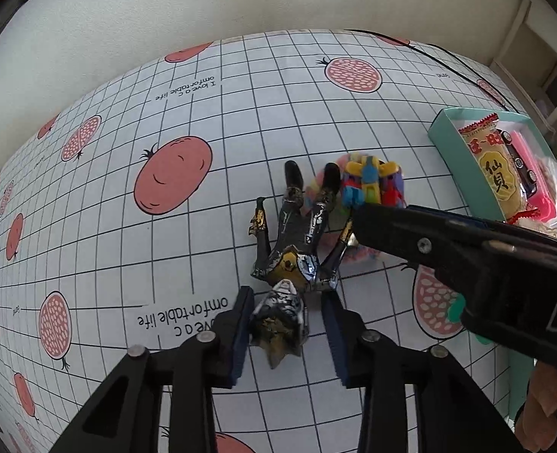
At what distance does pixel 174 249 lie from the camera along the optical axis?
0.459 feet

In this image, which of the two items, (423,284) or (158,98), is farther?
(158,98)

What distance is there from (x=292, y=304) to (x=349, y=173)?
7.4 cm

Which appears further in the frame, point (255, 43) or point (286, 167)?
point (255, 43)

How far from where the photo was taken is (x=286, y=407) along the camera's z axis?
0.10 metres

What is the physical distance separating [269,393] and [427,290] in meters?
0.12

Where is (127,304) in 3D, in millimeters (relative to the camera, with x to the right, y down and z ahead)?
(-103, 52, 129)

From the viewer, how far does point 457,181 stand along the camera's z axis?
14.5 cm

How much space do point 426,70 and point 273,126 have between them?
0.756ft

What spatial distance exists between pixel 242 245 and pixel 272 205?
31mm

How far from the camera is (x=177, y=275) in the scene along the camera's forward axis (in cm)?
13.4

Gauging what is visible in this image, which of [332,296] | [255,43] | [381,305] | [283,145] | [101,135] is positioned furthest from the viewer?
[255,43]

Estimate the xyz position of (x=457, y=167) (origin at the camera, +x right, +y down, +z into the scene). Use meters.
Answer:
(0.140, -0.048, 0.140)

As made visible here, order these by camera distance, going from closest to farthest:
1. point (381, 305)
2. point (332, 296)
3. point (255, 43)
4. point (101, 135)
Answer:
point (332, 296)
point (381, 305)
point (101, 135)
point (255, 43)

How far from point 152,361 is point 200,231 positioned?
0.302ft

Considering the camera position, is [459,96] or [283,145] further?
[459,96]

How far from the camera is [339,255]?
11.1cm

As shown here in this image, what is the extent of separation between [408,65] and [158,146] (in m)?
0.29

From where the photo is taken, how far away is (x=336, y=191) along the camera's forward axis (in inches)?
4.68

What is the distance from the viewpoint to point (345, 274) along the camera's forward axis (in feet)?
0.43

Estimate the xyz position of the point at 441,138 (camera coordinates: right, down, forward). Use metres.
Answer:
(0.132, -0.074, 0.147)

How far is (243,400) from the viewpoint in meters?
0.11

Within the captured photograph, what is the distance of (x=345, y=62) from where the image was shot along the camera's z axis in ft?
0.66
